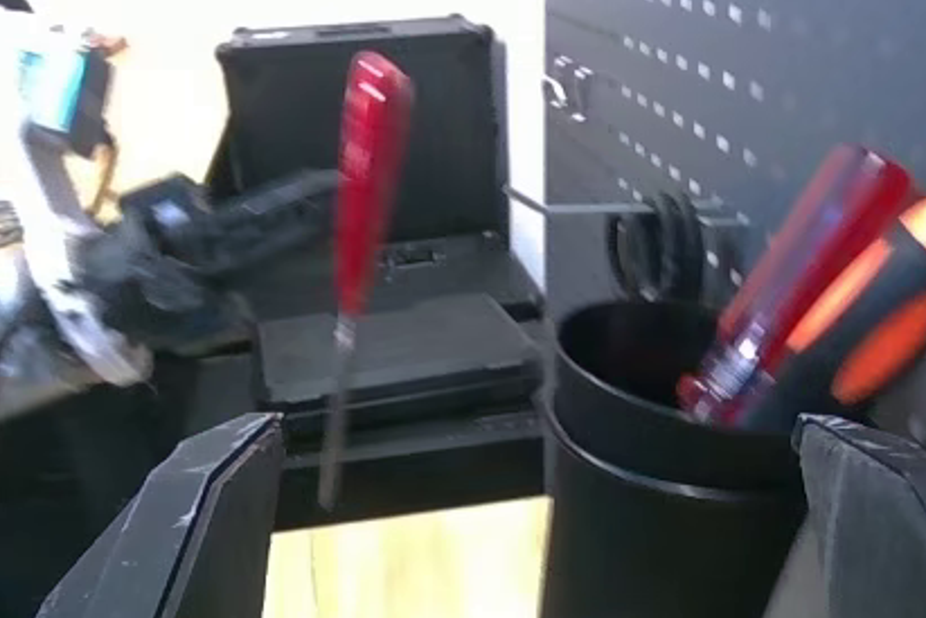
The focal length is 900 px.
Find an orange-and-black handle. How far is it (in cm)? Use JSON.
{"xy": [915, 280], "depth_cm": 18.8}
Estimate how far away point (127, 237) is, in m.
0.332
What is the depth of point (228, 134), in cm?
145.2
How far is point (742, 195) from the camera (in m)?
0.347
